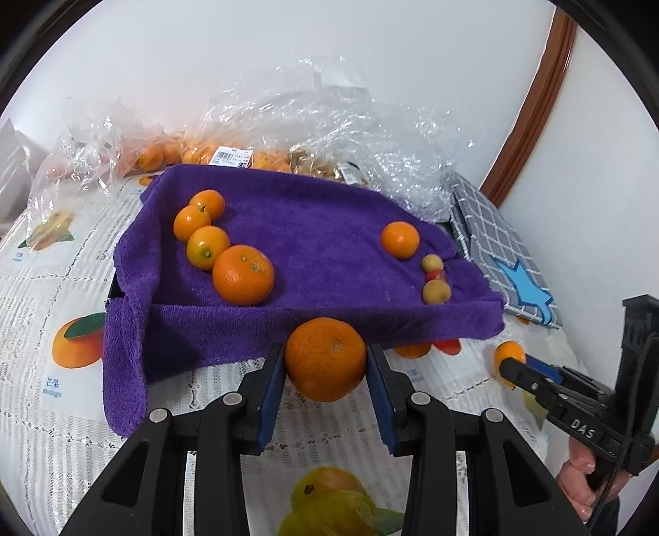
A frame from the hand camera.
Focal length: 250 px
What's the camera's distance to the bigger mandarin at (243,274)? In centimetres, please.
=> approximately 14.8cm
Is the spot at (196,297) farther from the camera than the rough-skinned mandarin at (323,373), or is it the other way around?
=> the spot at (196,297)
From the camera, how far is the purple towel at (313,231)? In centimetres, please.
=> approximately 25.8cm
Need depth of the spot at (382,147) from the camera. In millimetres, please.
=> approximately 342mm
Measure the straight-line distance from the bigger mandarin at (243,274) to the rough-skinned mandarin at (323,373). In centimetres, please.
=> approximately 8.0cm
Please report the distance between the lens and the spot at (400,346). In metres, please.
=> approximately 0.187m
